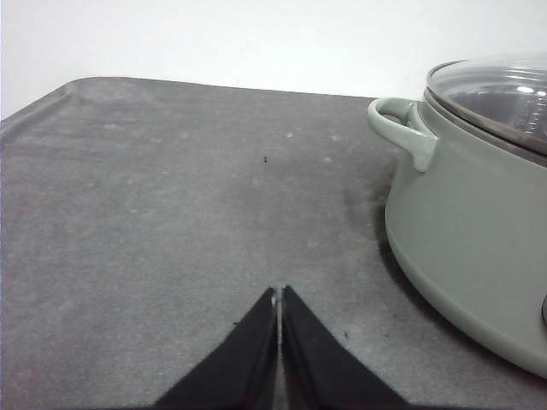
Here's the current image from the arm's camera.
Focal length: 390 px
The surface at [109, 51] appears at a camera distance of 0.687 m.
Between the surface at [121, 112] and the surface at [535, 124], the one that lies farther from the camera is the surface at [121, 112].
Out of the surface at [355, 289] and the surface at [245, 78], the one further from the camera is the surface at [245, 78].
Between the surface at [101, 68] and the surface at [535, 124], the distance is 0.681 m.
Taking depth into account, the surface at [529, 319] and the surface at [245, 78] are 0.616 m apart.
The picture puts the surface at [529, 319] at a depth of 0.207 m.
The direct distance between the surface at [121, 112] and the surface at [355, 289] works out to 0.451 m.
